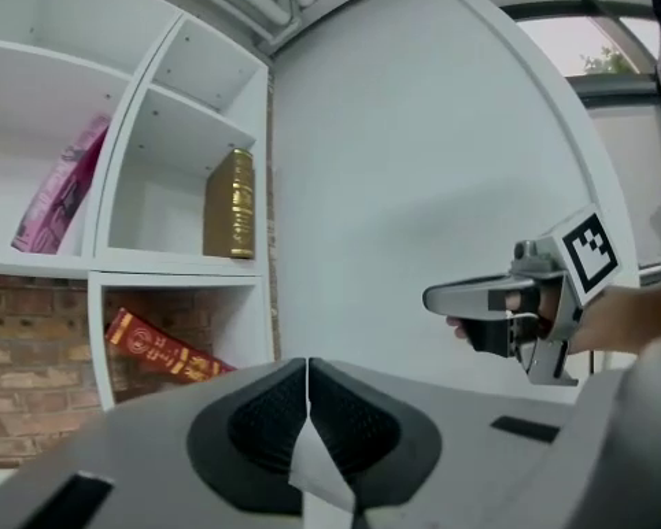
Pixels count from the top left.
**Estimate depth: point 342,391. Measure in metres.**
Roughly 0.079 metres.

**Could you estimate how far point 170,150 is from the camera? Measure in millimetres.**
Roughly 364 millimetres.

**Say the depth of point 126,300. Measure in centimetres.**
Roughly 35.9 centimetres.

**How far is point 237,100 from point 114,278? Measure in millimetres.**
Roughly 629 millimetres.

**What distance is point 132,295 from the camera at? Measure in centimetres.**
Roughly 37.3 centimetres.

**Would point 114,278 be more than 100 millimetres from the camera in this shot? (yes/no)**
Yes.

